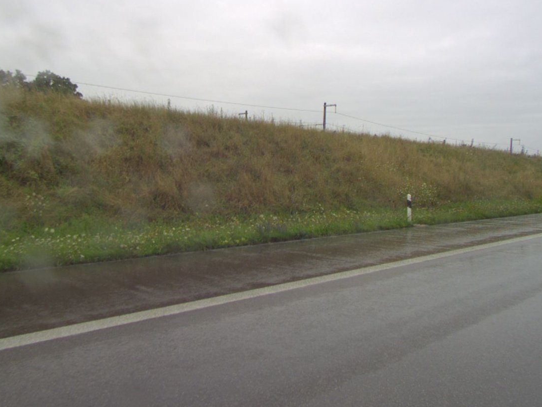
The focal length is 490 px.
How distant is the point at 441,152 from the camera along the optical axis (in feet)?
118

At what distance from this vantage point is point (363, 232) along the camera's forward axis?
15773 mm

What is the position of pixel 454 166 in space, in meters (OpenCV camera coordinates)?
(11.81, -2.42, 34.38)

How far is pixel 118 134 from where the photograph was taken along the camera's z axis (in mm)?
16737

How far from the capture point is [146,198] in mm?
14354

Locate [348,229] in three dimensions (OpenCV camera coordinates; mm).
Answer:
(2259, 737, 15343)

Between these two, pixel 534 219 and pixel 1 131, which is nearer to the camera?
pixel 1 131

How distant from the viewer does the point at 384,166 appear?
26521mm

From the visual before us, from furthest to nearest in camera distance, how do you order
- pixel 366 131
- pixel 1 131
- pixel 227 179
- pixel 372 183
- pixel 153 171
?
pixel 366 131 > pixel 372 183 > pixel 227 179 > pixel 153 171 > pixel 1 131

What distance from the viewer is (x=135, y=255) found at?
9566 mm

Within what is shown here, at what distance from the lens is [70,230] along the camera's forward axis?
37.1 ft

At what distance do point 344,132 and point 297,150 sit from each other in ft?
24.2

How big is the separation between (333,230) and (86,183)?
7.21m

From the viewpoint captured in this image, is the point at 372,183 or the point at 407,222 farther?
the point at 372,183

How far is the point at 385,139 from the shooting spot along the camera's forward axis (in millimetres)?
32005

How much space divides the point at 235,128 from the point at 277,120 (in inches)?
150

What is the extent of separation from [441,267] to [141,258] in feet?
17.9

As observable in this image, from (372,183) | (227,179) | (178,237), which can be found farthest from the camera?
(372,183)

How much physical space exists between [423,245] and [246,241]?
13.2 ft

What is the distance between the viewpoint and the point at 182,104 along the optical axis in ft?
70.3

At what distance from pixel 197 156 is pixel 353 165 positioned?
8697mm

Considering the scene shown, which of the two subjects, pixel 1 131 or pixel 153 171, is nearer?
pixel 1 131

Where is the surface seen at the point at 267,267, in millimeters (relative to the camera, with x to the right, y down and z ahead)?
(-185, 2298, 18798)
